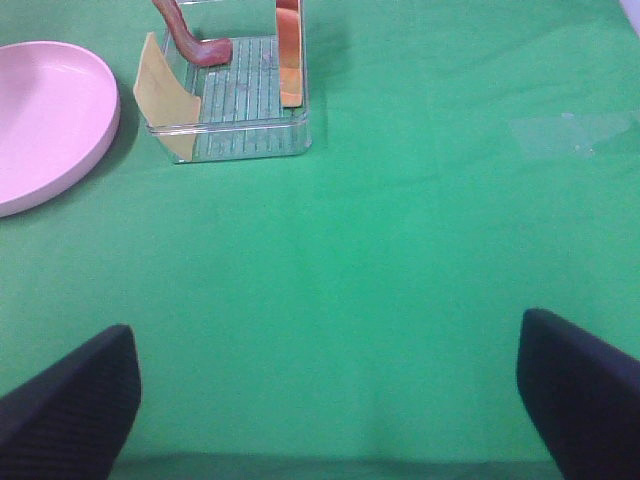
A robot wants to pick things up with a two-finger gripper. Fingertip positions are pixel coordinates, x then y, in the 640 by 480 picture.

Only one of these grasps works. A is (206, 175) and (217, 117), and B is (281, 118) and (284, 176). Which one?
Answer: A

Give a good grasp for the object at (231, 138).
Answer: [[134, 123], [206, 112]]

